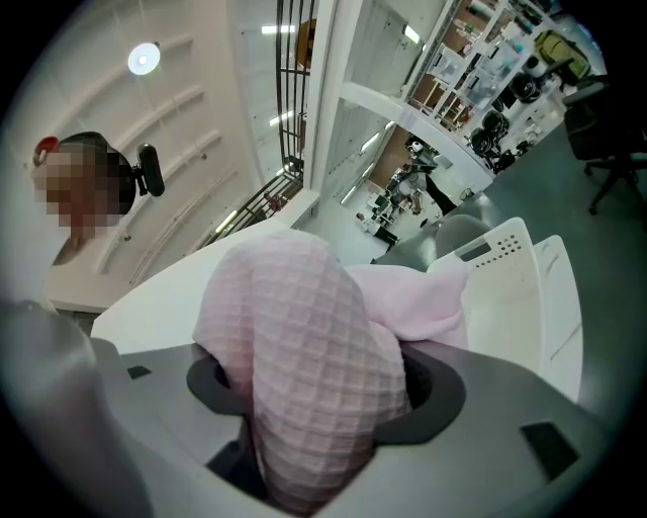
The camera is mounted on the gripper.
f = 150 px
Q: What depth would a depth sensor at the camera report for the spot at pixel 278,201? Report lengths in feet.
A: Approximately 13.1 ft
Q: Compare the depth of the spot at pixel 321,157 and the spot at pixel 227,369. Which is farther?
A: The spot at pixel 321,157
Q: The spot at pixel 261,145 — depth? Report lengths in feet.
A: Approximately 16.8 ft
Q: For the log: distance between the spot at pixel 261,145 and the spot at pixel 424,137? Report lengths in feet.
A: Approximately 19.9 ft
Q: how far away is the spot at pixel 424,137 from the camera in this shot
Report lengths in feet.
A: Approximately 4.6 ft
Q: I'd like the distance from the camera to the spot at pixel 309,159. Report lengths in feet.
A: Approximately 9.2 ft
Q: How far is the spot at pixel 222,199 away from the spot at pixel 309,159? Report lengths in feet.
A: Approximately 14.8 ft
Q: From where this photo was taken, how far away is the spot at pixel 222,199? Report lengths in feet.
A: Approximately 17.4 ft
